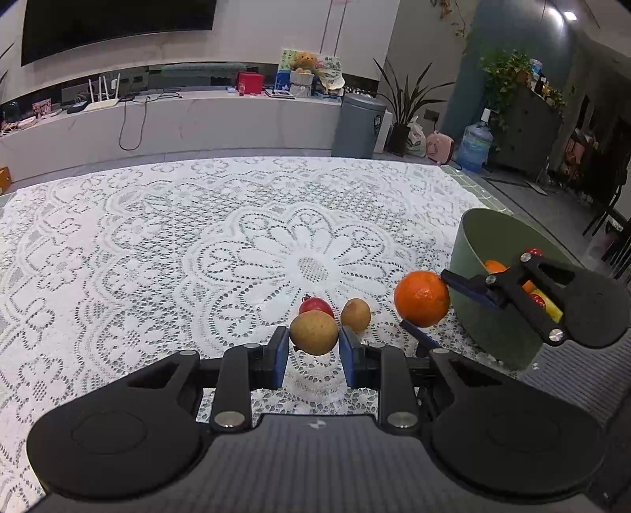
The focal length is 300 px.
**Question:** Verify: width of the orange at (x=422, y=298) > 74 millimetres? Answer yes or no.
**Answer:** No

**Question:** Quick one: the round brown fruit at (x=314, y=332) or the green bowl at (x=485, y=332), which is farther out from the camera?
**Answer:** The green bowl

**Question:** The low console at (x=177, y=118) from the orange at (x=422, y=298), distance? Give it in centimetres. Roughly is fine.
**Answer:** 157 centimetres

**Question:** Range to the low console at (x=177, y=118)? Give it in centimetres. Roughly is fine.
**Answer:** 129 centimetres

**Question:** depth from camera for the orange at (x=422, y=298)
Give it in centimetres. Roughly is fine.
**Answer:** 20 centimetres

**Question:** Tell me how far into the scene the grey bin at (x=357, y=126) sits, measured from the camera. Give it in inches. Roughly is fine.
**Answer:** 59 inches

